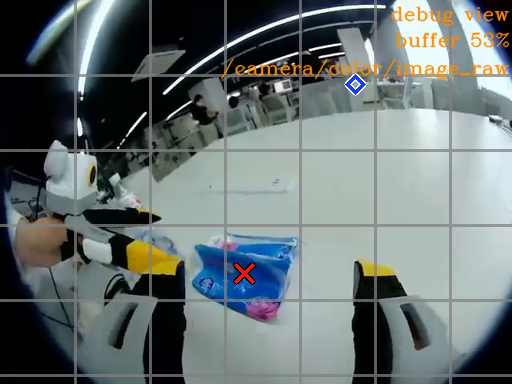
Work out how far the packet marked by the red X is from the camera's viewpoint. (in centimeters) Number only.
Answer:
18.1
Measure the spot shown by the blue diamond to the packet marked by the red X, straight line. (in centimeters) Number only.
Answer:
360.9
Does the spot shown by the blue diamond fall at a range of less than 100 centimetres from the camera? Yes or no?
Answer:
no
